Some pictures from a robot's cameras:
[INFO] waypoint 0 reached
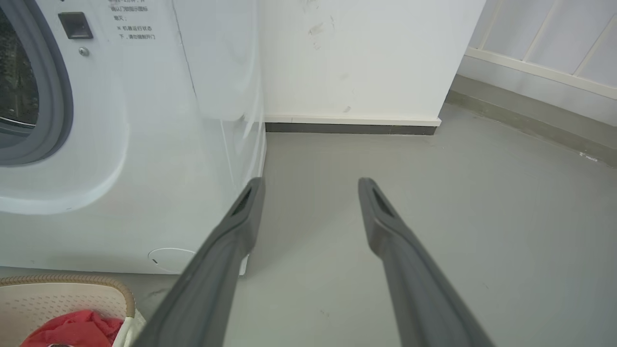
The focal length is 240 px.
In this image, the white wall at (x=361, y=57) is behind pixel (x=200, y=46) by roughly 0.548 metres.
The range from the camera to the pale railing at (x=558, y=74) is 1.027 metres.
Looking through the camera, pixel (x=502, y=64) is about 1.169 metres away.
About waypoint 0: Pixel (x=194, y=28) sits 0.222 metres from the camera.
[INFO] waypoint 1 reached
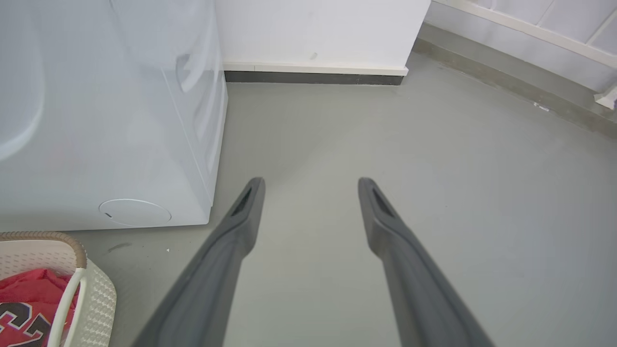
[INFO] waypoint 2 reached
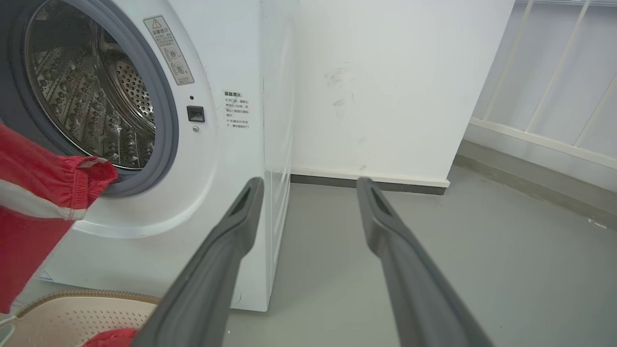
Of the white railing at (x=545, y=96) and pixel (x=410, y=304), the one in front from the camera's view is pixel (x=410, y=304).
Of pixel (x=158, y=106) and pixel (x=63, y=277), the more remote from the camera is pixel (x=63, y=277).
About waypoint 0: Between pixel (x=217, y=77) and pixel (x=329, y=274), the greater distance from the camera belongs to pixel (x=329, y=274).
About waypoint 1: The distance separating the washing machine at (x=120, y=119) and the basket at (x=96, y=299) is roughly 0.267 metres.
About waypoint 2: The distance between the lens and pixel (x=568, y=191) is 1.039 metres.
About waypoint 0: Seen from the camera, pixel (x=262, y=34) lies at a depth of 0.742 metres.
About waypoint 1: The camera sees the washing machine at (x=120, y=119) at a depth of 0.266 metres.
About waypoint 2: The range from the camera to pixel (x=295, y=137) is 0.981 metres.
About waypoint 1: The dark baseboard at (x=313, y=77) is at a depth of 0.906 metres.
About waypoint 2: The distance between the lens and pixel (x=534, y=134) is 1.198 metres.
